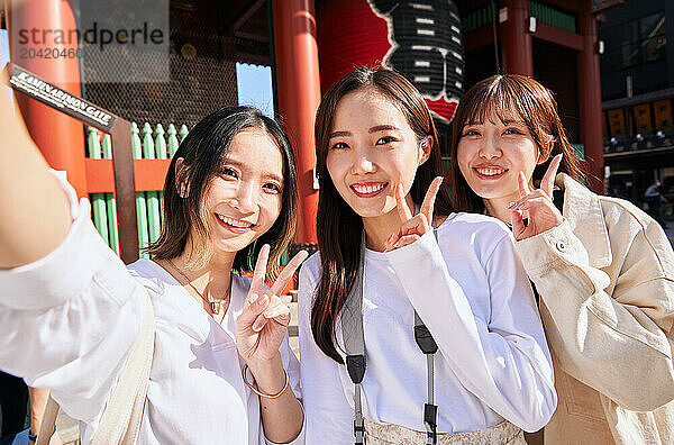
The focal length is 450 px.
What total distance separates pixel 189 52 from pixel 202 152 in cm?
737

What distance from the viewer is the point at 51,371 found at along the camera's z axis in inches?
33.6

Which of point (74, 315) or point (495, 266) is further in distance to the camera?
point (495, 266)

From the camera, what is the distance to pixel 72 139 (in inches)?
202

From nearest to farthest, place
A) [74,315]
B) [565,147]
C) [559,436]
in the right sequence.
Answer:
[74,315] < [559,436] < [565,147]

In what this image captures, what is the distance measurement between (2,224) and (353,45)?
6.64 metres

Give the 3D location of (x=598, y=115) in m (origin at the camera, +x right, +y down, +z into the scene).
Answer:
(6.19, -2.54, 10.70)

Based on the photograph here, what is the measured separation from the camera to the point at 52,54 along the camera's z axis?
4.92 meters

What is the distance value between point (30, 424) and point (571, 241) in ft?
8.08

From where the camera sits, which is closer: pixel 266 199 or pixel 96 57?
pixel 266 199

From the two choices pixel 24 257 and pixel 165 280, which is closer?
pixel 24 257

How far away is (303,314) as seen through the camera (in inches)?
65.0

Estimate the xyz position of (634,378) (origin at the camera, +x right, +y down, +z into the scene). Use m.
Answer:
(0.89, 0.47, 1.35)

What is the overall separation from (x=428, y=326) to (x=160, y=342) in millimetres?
794

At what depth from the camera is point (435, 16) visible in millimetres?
6828

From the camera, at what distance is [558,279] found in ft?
4.44

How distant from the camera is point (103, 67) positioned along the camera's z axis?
286 inches

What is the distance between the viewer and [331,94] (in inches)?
66.1

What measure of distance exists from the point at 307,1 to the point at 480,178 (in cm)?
512

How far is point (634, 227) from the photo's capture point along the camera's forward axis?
5.09ft

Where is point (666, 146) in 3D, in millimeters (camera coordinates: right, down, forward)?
(13672, -3144, 18734)

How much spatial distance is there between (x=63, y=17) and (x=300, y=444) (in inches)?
218

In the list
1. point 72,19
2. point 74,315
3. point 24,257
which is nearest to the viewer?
point 24,257
